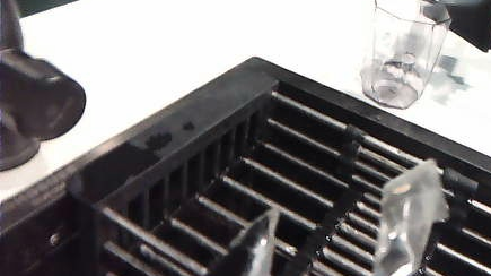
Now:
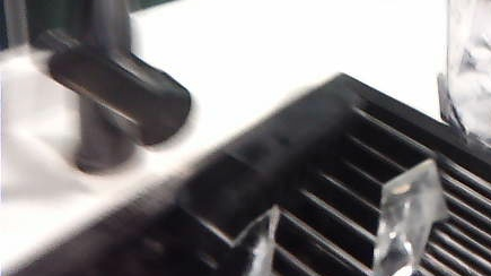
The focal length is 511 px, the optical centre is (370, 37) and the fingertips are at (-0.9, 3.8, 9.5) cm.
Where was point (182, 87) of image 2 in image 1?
[70, 79]
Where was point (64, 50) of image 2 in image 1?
out of view
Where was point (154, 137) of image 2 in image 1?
[40, 129]
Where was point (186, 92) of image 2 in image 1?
[76, 83]
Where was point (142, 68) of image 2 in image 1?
[26, 62]
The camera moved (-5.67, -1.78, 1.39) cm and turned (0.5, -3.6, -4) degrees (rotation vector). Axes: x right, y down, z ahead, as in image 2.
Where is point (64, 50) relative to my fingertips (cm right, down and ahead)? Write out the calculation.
Same point in image 1: out of view, so can't triangulate
Estimated depth ≈ 24.2 cm
Right of the camera = (x − centre x) × depth ÷ focal length = (64 − 370) × 24.2 ÷ 511 = -14.5 cm
Down from the camera = (y − centre y) × depth ÷ focal length = (50 − 37) × 24.2 ÷ 511 = 0.6 cm
From the fingertips = (right, down, depth) − fingertips = (-14.5, 0.6, 24.2) − (-0.9, 3.8, 9.5) = (-13.6, -3.2, 14.7) cm
Is that point where the fingertips would close? no
